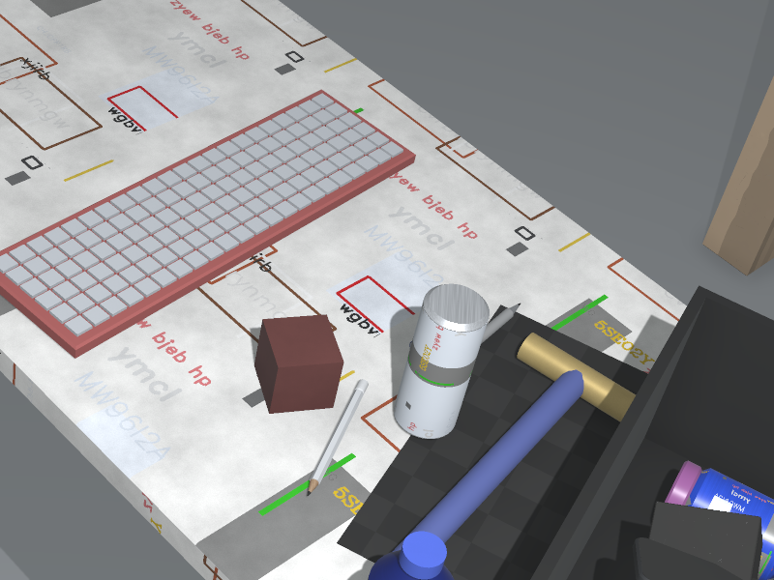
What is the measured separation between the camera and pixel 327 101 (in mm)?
1597

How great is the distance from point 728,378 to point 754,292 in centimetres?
162.5

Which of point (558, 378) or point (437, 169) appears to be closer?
point (558, 378)

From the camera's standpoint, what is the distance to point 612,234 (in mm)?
2900

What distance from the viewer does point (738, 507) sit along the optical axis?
4.033ft

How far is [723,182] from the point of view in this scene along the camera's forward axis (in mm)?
3081

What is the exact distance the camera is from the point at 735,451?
131.4cm

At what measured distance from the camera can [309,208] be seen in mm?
1475

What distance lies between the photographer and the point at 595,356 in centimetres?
141.9

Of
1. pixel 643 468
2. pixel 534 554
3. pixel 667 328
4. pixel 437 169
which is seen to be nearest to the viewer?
pixel 534 554

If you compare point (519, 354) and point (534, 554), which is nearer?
point (534, 554)

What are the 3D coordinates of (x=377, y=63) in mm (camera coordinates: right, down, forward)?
(-18, -453, 3161)

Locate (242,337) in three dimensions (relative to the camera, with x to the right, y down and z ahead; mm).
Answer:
(-124, 41, 1355)

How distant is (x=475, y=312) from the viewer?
4.041 feet

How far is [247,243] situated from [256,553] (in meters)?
0.335

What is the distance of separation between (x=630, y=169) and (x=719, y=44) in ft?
1.830

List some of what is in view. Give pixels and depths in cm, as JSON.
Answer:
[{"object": "can", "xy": [440, 361], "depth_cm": 124.2}, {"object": "keyboard", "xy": [193, 220], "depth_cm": 142.8}]

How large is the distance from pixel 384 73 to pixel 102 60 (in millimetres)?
1570
